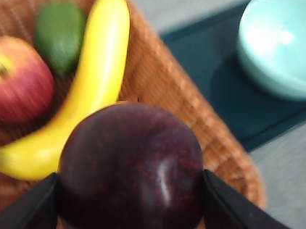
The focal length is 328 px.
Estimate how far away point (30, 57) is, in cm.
27.1
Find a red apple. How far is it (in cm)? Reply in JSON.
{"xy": [8, 78], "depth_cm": 26.1}
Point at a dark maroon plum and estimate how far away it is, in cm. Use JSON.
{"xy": [130, 181], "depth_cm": 10.2}
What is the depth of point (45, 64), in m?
0.281
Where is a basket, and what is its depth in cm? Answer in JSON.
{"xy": [198, 122], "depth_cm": 26.9}
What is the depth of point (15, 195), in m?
0.270
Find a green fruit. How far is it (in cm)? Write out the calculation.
Location: (59, 35)
Endpoints: (33, 34), (82, 41)
Span in pixels = sqrt((82 - 33)^2 + (41 - 34)^2) = 49 px
Real span: about 4.6 cm
Depth = focal length * real span / span in pixels = 328 * 4.6 / 49 = 30.8 cm
